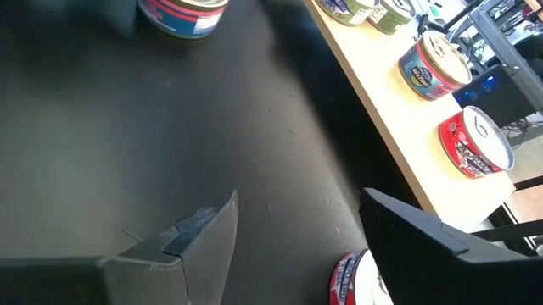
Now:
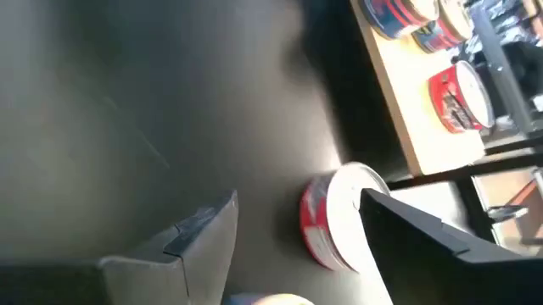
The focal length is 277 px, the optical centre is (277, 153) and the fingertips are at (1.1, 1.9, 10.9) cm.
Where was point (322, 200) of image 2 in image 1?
[350, 291]
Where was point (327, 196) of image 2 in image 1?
[354, 286]
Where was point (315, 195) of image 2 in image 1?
[342, 284]
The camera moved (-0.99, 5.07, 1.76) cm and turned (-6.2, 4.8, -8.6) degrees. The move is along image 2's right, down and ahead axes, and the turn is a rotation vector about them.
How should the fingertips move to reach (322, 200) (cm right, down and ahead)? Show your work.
Match in image 1: (350, 291)
Lens distortion: small
Corrected for the turn = (350, 291) rotated by (6.2, -4.8, 8.6) degrees = (305, 261)
Disparity in y = 261 - 200 = 61 px
Pixels from centre = 261 - 153 = 108 px
Depth = (focal length * move down - pixels from centre * move ahead) / disparity = (277 * 5.07 - 108 * 1.76) / 61 = (1404.39 - 190.08) / 61 = 1214.31 / 61 = 19.9 cm
Right of the camera = (x - centre x) * depth / focal length = (322 - 277) * 19.9 / 277 = 3.2 cm
Down from the camera = (y - centre y) * depth / focal length = (200 - 153) * 19.9 / 277 = 3.4 cm
Offset = (right, down, depth) - fingertips = (3.2, 3.4, 19.9) - (1.1, 1.9, 10.9) = (2.1, 1.5, 9.0) cm
Between the fingers? no
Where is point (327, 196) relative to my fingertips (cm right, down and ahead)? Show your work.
Match in image 1: (354, 286)
Lens distortion: small
Corrected for the turn = (354, 286) rotated by (6.2, -4.8, 8.6) degrees = (310, 257)
Disparity in y = 257 - 196 = 61 px
Pixels from centre = 257 - 153 = 104 px
Depth = (focal length * move down - pixels from centre * move ahead) / disparity = (277 * 5.07 - 104 * 1.76) / 61 = (1404.39 - 183.04) / 61 = 1221.35 / 61 = 20.0 cm
Right of the camera = (x - centre x) * depth / focal length = (327 - 277) * 20.0 / 277 = 3.6 cm
Down from the camera = (y - centre y) * depth / focal length = (196 - 153) * 20.0 / 277 = 3.1 cm
Offset = (right, down, depth) - fingertips = (3.6, 3.1, 20.0) - (1.1, 1.9, 10.9) = (2.5, 1.2, 9.1) cm
Between the fingers? no
